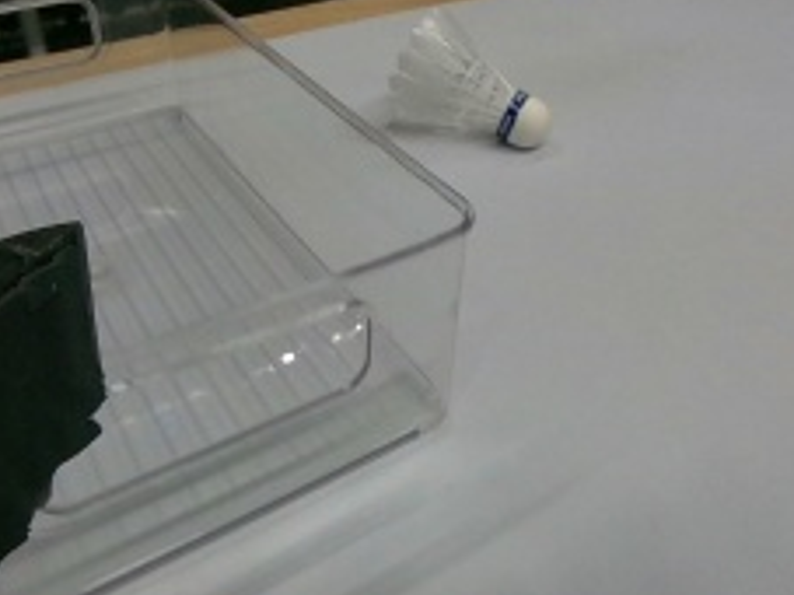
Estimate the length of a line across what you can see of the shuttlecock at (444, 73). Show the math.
Physical size ≈ 6.7 cm
Opposite edges: (396, 64), (523, 89)
Size in pixels = √((523 − 396)² + (89 − 64)²) = 129 px
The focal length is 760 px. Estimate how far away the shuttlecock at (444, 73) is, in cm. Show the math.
Depth = focal length × physical size ÷ size in pixels = 760 × 6.7 ÷ 129 = 39.5 cm
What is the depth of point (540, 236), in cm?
32.7
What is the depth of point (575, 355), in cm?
26.9
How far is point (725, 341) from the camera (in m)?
0.277
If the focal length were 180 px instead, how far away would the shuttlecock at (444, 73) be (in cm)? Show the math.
Depth = focal length × physical size ÷ size in pixels = 180 × 6.7 ÷ 129 = 9.3 cm
